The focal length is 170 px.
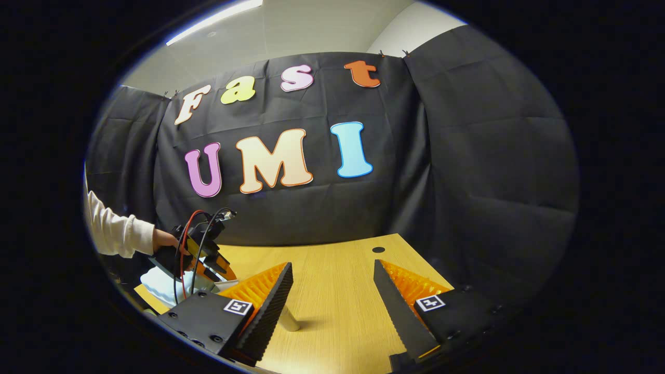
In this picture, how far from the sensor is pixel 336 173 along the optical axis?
2.641ft

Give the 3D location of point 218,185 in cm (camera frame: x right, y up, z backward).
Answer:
(-60.9, 4.1, -74.5)

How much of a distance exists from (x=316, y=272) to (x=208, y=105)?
133.7cm

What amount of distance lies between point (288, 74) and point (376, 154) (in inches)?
33.74

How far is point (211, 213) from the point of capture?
29.86 inches

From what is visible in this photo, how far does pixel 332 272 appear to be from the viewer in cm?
57.4

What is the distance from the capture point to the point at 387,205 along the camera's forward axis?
0.833m

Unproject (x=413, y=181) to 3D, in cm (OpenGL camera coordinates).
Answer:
(44.6, 6.9, -84.5)

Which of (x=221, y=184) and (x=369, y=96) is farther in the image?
(x=369, y=96)

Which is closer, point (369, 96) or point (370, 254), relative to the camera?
point (370, 254)

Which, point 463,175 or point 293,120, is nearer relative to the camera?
point 463,175

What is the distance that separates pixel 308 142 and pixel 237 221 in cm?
61.2

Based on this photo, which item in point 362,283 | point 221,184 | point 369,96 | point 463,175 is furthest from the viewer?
point 369,96

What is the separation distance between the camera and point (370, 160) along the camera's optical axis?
2.673 feet

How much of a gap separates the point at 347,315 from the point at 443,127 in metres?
1.058

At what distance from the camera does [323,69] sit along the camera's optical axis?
84.2 centimetres

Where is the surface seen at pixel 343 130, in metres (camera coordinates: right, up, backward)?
(0.058, 0.367, -0.818)

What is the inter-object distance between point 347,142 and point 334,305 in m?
0.796

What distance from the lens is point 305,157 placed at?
805 millimetres

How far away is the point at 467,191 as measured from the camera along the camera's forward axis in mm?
634

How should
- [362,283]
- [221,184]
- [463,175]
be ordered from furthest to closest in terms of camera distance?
[221,184], [463,175], [362,283]

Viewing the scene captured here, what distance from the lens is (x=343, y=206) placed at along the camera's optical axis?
2.671ft

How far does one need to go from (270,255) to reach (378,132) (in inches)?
36.07
